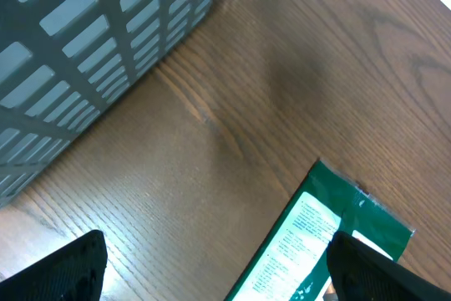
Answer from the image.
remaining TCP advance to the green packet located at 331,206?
That'd be 17.4 cm.

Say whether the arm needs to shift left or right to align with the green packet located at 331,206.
right

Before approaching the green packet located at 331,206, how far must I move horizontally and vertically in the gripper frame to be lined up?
The gripper should go 12.9 cm right and 11.6 cm down.

